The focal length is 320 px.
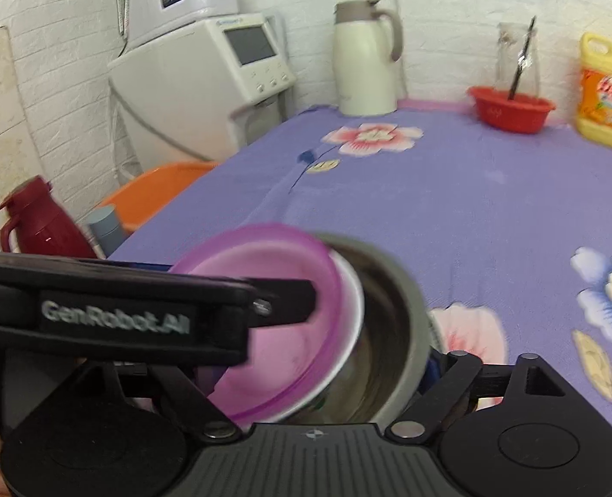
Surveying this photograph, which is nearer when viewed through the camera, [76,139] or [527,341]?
[527,341]

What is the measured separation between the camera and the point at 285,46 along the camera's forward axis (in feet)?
2.313

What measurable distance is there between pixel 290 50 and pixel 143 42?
0.383m

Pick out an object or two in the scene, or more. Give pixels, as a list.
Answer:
- purple bowl (287, 359)

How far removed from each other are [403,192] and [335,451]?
0.318 meters

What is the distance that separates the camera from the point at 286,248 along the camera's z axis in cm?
15.8

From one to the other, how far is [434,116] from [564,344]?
1.794ft

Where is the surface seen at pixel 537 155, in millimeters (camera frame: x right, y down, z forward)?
(354, -146, 383)

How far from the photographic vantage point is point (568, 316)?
0.552ft

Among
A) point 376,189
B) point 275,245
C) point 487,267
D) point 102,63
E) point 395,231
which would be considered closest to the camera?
point 275,245

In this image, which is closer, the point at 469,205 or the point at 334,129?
the point at 469,205

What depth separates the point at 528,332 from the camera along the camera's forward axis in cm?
17.0

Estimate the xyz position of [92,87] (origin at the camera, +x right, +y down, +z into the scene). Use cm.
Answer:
(-63.2, -47.6, 70.0)

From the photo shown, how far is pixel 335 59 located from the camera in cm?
58.4

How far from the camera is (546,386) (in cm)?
6.3

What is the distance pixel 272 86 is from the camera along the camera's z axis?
66.0 cm

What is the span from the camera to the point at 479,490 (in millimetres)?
33

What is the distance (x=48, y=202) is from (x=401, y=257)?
19.01 inches
